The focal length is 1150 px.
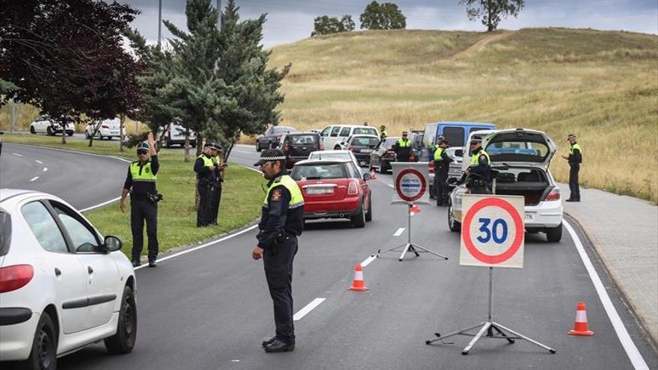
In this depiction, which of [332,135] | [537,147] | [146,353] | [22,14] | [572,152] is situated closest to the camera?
[146,353]

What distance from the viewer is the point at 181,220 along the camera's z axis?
26.5 metres

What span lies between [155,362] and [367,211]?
1636 cm

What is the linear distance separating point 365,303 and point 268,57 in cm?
3499

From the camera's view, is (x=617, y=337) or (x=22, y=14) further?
(x=22, y=14)

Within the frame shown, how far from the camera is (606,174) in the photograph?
4450 centimetres

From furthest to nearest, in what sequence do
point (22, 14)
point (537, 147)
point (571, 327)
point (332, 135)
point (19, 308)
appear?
point (332, 135) → point (537, 147) → point (22, 14) → point (571, 327) → point (19, 308)

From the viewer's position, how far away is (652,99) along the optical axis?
79.6 m

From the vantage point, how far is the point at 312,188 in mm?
24672

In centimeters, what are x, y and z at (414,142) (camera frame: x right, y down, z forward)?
(306, -152, 4100)

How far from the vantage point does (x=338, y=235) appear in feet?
77.5

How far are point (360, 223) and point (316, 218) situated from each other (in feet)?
3.22

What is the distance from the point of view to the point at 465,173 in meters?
22.7

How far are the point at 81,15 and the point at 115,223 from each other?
15.8 ft

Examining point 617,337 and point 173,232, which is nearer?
point 617,337

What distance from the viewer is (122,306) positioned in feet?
33.5

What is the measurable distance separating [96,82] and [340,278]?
10.1 metres

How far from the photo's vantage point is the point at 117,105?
25.8 m

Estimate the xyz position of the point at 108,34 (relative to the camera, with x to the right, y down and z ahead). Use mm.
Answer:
(-4717, -3225, 24516)

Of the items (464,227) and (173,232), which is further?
(173,232)

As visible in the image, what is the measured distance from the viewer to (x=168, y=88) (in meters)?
37.4

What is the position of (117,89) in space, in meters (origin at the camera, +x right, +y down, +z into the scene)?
(-4.65, -2.10, 25.20)

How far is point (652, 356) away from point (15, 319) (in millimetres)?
5935
